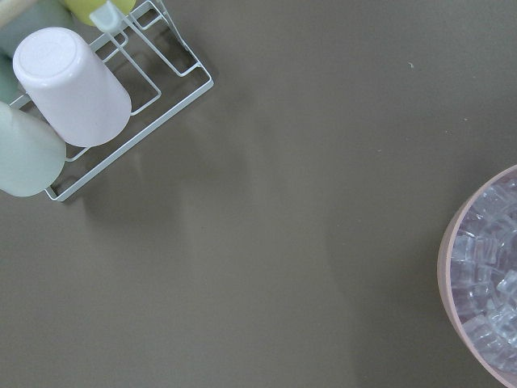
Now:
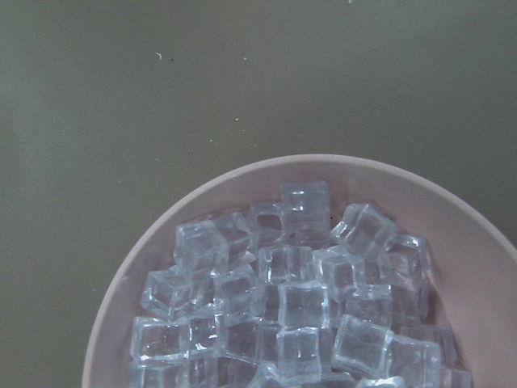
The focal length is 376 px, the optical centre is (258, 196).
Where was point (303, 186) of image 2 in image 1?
out of view
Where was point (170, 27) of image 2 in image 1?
[420, 46]
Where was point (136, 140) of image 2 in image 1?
[392, 123]
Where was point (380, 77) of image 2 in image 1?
out of view
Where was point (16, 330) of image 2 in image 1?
[304, 239]
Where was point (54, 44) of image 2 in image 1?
[331, 44]
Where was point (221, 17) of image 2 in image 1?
[458, 45]
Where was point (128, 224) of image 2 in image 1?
[385, 180]
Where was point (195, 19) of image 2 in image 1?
[439, 43]
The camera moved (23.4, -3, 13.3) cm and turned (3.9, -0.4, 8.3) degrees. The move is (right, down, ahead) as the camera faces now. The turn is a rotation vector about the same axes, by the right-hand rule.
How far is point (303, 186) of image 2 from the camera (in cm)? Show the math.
In image 1: out of view, so can't triangulate
Estimated depth ~ 18.3 cm
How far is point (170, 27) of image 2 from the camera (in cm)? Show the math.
In image 1: (420, 46)
Lens distortion: small
With the camera's turn undone = (420, 46) rotated by (-3.9, 0.4, -8.3) degrees = (398, 53)
Shift in x = 398 - 170 = 228 px
Pixels from centre = 398 - 258 = 140 px
Depth = (focal length * move right - pixels from centre * move ahead) / shift = (376 * 23.4 - 140 * 13.3) / 228 = (8798.4 - 1862) / 228 = 6936.4 / 228 = 30.4 cm
